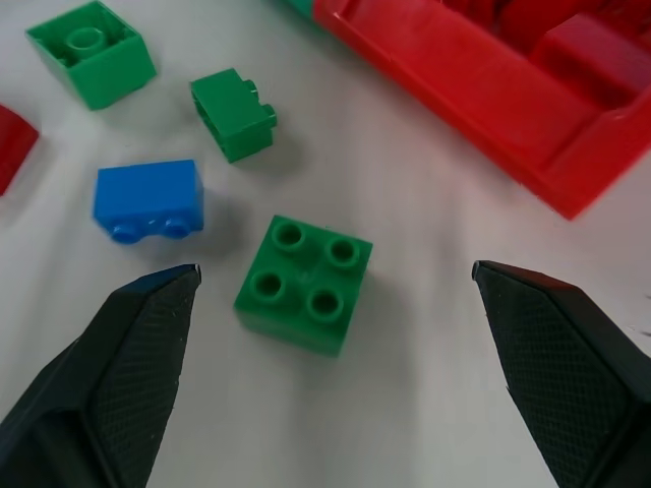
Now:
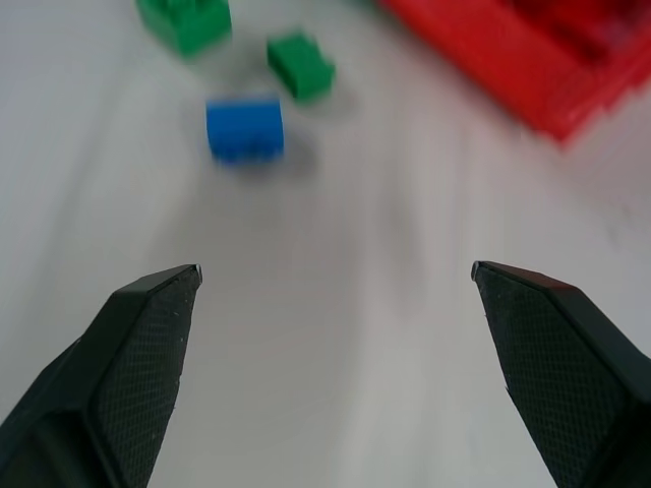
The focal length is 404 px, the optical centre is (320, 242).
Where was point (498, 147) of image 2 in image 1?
[489, 206]
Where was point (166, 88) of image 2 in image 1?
[71, 146]
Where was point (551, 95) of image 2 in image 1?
[553, 143]
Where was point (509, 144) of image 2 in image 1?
[502, 201]
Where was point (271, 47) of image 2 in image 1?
[191, 91]
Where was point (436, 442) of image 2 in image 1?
out of view
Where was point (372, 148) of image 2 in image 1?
[323, 215]
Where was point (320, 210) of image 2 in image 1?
hidden
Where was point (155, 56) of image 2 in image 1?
[63, 106]
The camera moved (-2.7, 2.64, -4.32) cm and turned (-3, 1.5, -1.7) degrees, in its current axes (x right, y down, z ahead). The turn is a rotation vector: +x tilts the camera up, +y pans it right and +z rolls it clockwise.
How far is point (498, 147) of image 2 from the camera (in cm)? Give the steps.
Same point in image 1: (489, 206)
Lens distortion: small
Without the rotation = (489, 206) rotated by (3, -1.5, 1.7) degrees = (479, 190)
Disparity in y = 190 - 147 = 43 px
Pixels from centre = 190 - 242 = -52 px
Depth = (focal length * move down - pixels from centre * move ahead) / disparity = (404 * 2.64 - (-52) * (-4.32)) / 43 = (1066.56 - 224.64) / 43 = 841.92 / 43 = 19.6 cm
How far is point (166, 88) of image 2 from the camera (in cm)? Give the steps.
Same point in image 1: (71, 146)
Lens distortion: small
Without the rotation = (71, 146) rotated by (3, -1.5, 1.7) degrees = (56, 114)
Disparity in x = 56 - 166 = -110 px
Pixels from centre = 56 - 320 = -264 px
Depth = (focal length * move right - pixels from centre * move ahead) / disparity = (404 * (-2.7) - (-264) * (-4.32)) / (-110) = (-1090.8 - 1140.48) / (-110) = -2231.28 / (-110) = 20.3 cm
